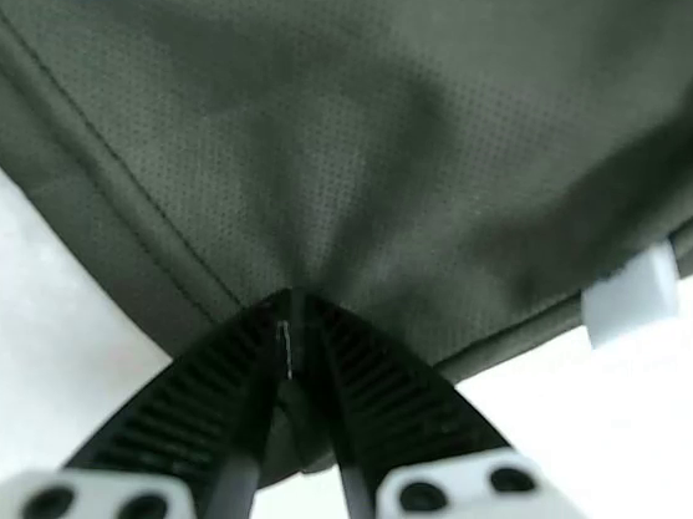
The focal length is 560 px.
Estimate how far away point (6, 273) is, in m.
0.130
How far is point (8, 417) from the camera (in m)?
0.143
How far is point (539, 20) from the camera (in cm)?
11.0
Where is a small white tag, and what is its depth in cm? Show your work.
Pixel: (637, 295)
Edges: (621, 269), (644, 326)
Apparent size = √((644 − 621)² + (326 − 269)²) = 61 px
Real size ≈ 1.2 cm
Depth = focal length × real size ÷ apparent size = 560 × 1.2 ÷ 61 = 11.0 cm
